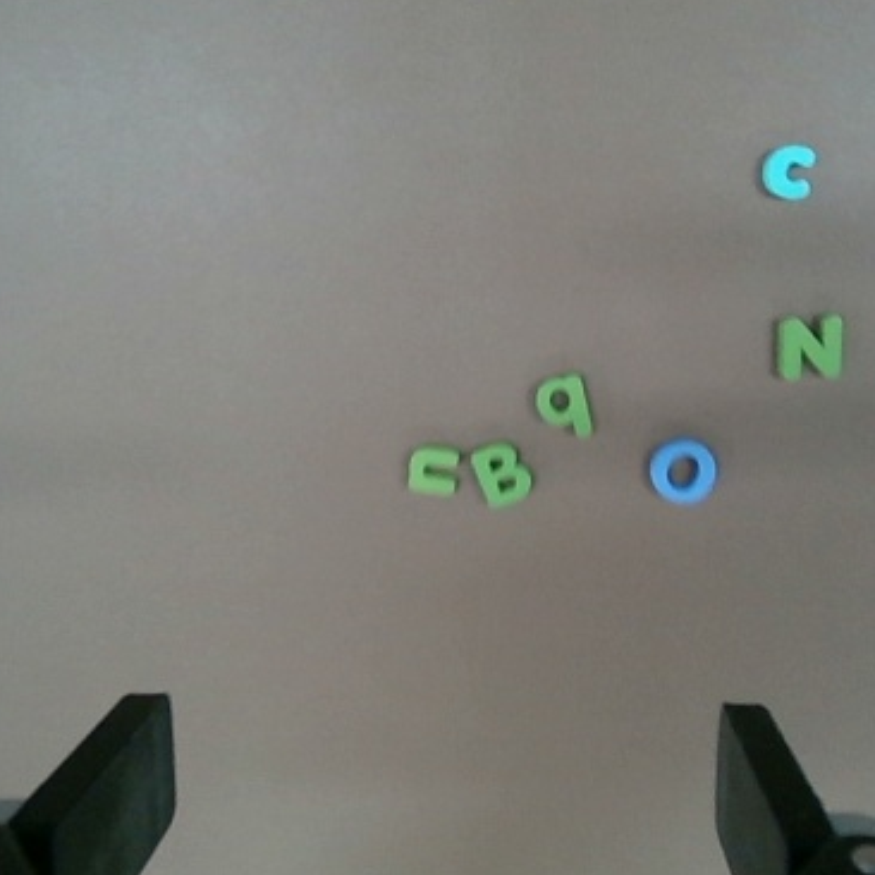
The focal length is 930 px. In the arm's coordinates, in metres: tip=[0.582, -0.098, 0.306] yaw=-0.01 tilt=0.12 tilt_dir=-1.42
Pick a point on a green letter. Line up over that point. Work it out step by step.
Green letter: pixel (505, 481)
Where the gripper would land: (472, 395)
Error right in the image ≈ 0.015 m
Error up in the image ≈ -0.047 m
Image right, in the arm's axes = (cos(yaw), sin(yaw)) = (cos(-0.01), sin(-0.01)) = (1.000, -0.010)
Image up, in the arm's axes = (-sin(yaw), cos(yaw)) = (0.010, 1.000)
Move = error right * image right + error up * image up = 0.015 * (1.000, -0.010) + (-0.047) * (0.010, 1.000) = (0.015, -0.047) m
Target = tip + move = (0.582, -0.098) + (0.015, -0.047) = (0.597, -0.145) m
Distance to move = sqrt(0.015^2 + (-0.047)^2) = 0.049 m
Already lined up (within 0.02 m)? 0.049 >= 0.02, so no
